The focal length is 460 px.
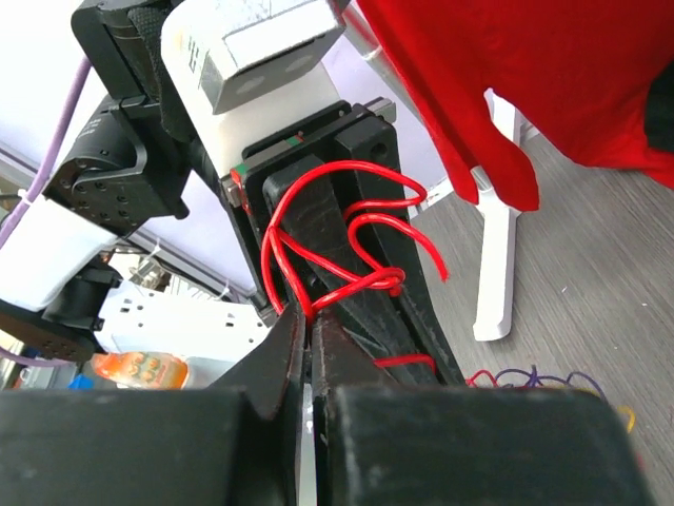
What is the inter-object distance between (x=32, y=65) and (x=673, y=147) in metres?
0.68

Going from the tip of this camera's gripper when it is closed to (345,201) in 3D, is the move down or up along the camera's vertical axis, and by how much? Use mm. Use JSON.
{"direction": "up", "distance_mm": 40}

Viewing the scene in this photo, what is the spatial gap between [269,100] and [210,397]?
0.15 meters

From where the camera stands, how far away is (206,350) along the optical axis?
446mm

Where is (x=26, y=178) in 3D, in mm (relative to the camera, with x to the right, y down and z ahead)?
(-436, -104, 616)

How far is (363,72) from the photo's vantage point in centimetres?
60.5

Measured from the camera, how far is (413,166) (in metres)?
0.71

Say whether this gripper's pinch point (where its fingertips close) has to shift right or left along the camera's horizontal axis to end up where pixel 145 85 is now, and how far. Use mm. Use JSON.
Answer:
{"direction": "left", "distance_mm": 81}

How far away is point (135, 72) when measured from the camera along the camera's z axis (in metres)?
0.21

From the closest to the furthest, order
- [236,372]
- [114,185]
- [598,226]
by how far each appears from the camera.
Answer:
[236,372], [114,185], [598,226]

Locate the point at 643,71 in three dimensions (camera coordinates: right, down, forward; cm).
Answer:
(28.6, -16.9, 43.6)

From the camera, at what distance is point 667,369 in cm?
36.9

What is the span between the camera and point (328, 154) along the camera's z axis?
17.2 centimetres

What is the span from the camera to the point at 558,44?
1.223 feet

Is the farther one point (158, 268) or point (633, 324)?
point (158, 268)

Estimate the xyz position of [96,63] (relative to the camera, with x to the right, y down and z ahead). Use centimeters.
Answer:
(-11.4, -9.0, 21.1)

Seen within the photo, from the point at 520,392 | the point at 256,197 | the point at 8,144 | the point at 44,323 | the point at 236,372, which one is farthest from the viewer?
the point at 8,144

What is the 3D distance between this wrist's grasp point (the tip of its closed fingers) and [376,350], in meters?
0.05

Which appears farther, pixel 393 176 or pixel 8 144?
pixel 8 144

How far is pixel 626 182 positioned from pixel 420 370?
410 millimetres

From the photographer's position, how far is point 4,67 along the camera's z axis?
0.54m

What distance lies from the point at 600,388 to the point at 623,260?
0.408ft

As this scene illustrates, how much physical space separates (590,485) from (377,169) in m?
0.15

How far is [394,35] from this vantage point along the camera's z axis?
1.045ft

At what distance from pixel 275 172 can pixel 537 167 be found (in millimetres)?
486

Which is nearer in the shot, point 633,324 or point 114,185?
point 114,185

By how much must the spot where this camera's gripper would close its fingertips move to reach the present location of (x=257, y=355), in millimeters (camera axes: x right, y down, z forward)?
(-7, 2, -52)
